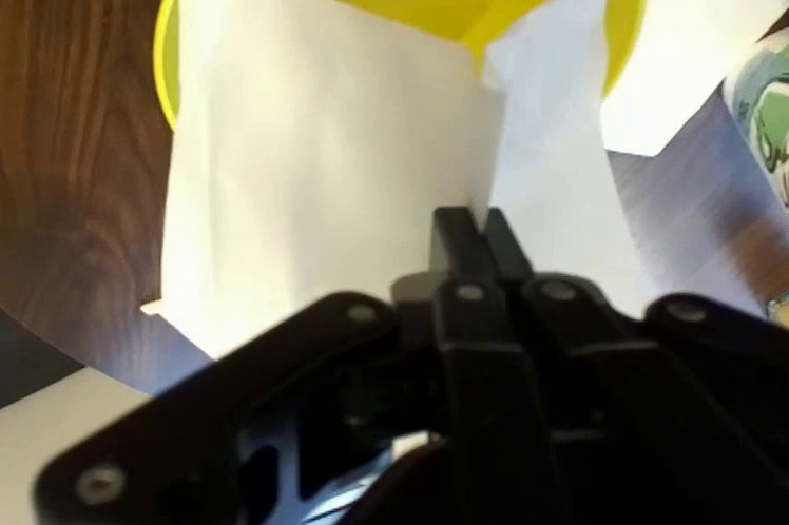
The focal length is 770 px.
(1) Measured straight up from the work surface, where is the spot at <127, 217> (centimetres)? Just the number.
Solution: 0.0
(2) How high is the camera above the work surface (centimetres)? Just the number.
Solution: 27.6
